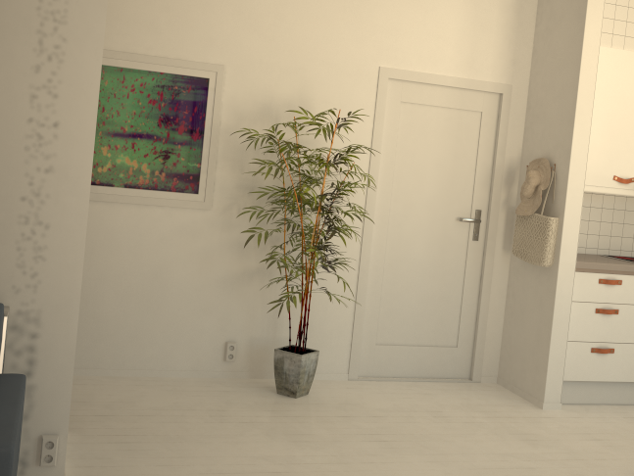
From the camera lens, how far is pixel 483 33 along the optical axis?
5666 mm

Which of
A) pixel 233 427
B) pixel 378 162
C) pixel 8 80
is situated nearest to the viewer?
pixel 8 80

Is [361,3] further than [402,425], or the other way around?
[361,3]

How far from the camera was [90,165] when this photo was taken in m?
3.40

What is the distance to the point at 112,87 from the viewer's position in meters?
5.06

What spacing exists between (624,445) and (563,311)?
2.95 ft

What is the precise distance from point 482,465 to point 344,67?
256 cm

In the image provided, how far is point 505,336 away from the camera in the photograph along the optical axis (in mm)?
5912

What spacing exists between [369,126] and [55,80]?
2.57 m

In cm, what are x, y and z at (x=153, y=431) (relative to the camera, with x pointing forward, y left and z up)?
(434, 80, -94)

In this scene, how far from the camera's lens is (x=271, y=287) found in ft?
17.9

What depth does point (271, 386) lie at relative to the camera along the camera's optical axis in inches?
211

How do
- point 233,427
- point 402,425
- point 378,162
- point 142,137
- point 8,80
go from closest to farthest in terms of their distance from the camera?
point 8,80
point 233,427
point 402,425
point 142,137
point 378,162

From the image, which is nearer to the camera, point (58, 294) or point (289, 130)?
point (58, 294)

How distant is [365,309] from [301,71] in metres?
1.60

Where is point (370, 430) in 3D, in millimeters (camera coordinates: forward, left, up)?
(4666, -288, -1019)

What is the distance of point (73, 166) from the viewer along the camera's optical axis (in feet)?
11.1

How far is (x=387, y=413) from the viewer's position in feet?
16.4

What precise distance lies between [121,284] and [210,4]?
175 cm

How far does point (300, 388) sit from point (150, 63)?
210 cm

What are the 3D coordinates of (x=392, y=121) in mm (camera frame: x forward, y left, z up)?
(5592, -490, 754)

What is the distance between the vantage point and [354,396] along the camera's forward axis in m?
5.31

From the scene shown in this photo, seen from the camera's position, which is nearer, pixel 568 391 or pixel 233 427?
pixel 233 427
